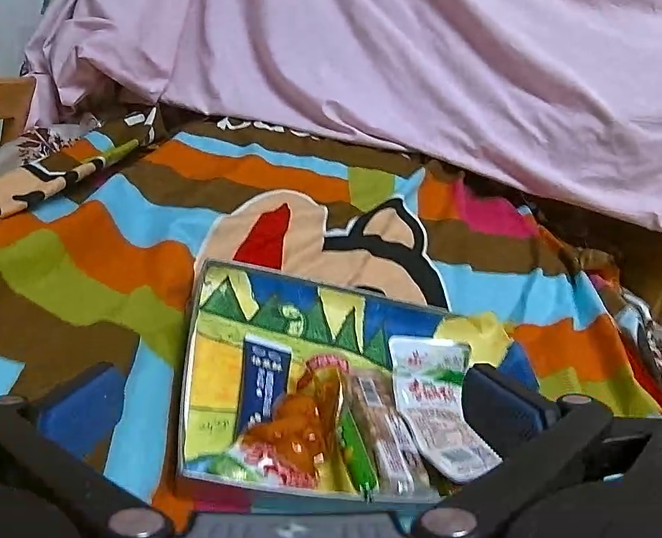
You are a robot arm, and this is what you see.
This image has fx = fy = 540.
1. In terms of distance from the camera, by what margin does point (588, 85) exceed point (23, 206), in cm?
26.7
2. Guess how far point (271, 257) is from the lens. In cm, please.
56.0
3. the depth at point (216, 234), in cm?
55.1
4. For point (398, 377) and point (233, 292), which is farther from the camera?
point (233, 292)
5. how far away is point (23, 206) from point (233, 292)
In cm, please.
22.6
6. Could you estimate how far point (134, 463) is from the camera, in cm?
30.1
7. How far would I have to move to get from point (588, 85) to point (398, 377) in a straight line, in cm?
56.8
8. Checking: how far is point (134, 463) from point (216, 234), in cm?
29.6
